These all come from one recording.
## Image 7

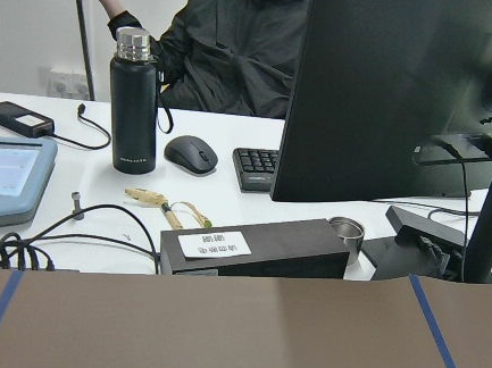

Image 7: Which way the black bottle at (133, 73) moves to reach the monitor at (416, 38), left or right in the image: right.
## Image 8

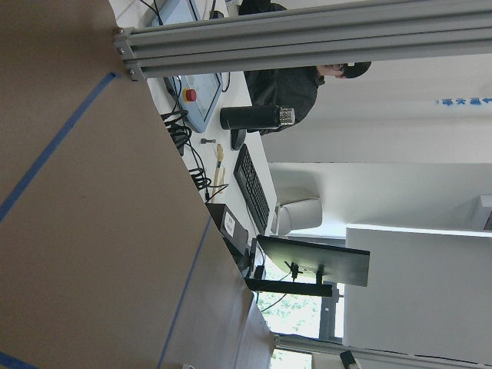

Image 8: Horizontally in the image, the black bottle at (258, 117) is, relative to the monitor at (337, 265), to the left.
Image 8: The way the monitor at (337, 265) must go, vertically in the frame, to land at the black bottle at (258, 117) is up.
